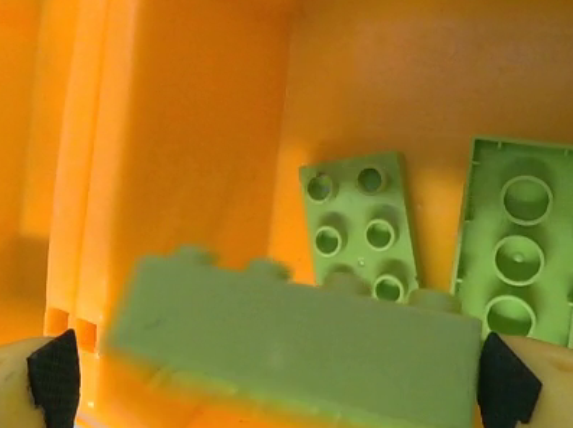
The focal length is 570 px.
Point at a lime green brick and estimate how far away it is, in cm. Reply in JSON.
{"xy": [341, 358], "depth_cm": 8.8}
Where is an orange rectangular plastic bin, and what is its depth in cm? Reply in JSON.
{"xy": [101, 36], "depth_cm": 13.1}
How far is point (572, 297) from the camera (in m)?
0.144
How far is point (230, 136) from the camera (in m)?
0.164
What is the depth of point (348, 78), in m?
0.183
